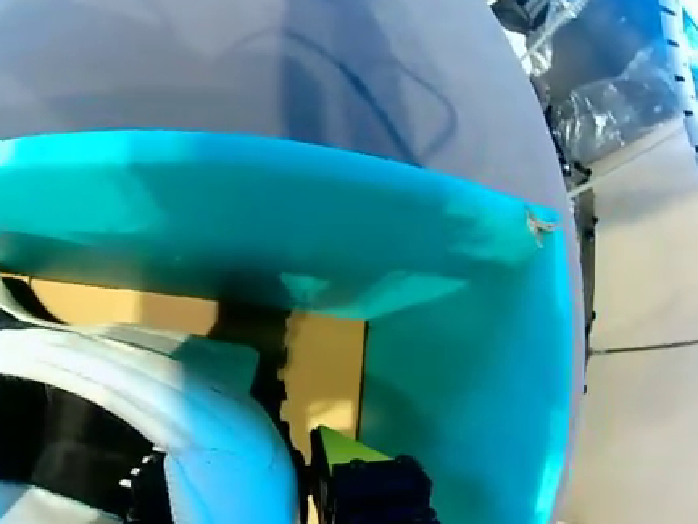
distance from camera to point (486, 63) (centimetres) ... 33.4
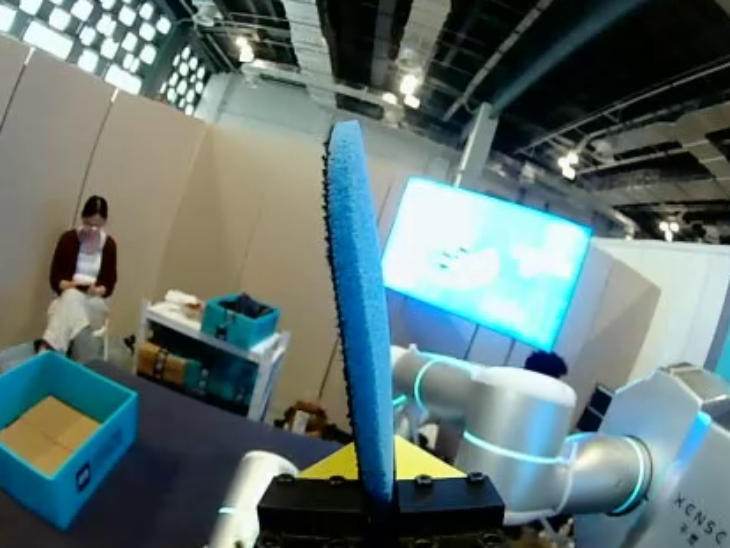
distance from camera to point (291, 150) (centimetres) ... 241.8
